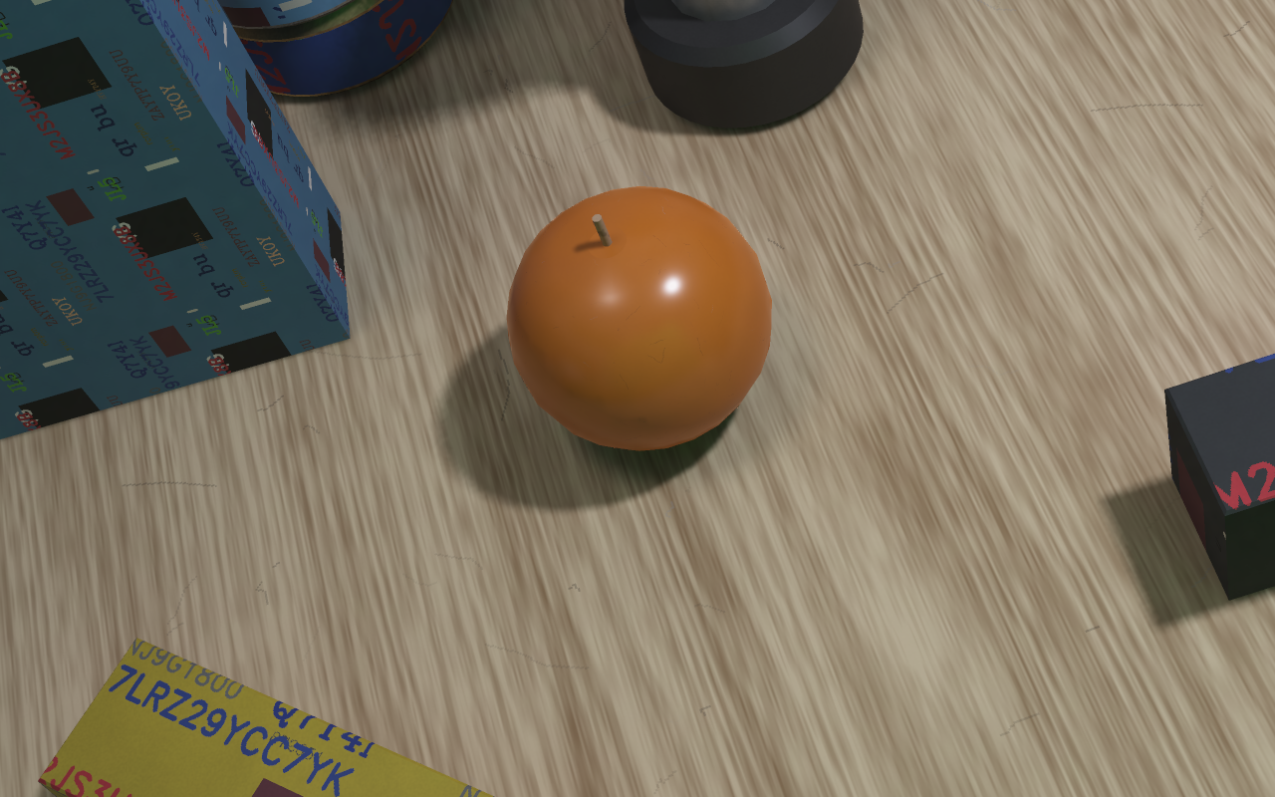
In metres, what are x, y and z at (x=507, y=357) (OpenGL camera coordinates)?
(-0.038, 0.012, -0.598)

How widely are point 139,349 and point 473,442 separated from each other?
10.8 centimetres

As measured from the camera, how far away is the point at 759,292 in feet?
1.758

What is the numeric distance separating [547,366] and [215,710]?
0.120 m

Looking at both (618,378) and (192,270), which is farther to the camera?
(192,270)

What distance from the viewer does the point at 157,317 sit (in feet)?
1.959

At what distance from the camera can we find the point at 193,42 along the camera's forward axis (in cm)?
54.0

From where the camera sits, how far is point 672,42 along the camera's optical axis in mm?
605

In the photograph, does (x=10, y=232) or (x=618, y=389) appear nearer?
(x=618, y=389)

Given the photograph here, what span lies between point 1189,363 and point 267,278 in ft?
0.853

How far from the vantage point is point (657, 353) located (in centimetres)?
51.7

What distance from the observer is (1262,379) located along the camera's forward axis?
481 mm

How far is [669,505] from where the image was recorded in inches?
21.81

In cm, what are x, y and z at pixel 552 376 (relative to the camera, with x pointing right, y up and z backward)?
(-2.2, 0.6, -52.8)

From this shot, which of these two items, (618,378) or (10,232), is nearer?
(618,378)

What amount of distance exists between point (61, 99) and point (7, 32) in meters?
0.025

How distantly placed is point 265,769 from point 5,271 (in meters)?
0.173

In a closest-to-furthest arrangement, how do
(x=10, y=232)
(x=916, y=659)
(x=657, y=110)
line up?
(x=916, y=659), (x=10, y=232), (x=657, y=110)

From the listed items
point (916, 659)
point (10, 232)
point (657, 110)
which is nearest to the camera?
point (916, 659)

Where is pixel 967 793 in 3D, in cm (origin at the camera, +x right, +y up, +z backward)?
(7.9, -9.4, -48.5)

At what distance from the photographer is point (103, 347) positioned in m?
0.604

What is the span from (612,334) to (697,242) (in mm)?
34

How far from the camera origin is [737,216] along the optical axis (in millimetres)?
607
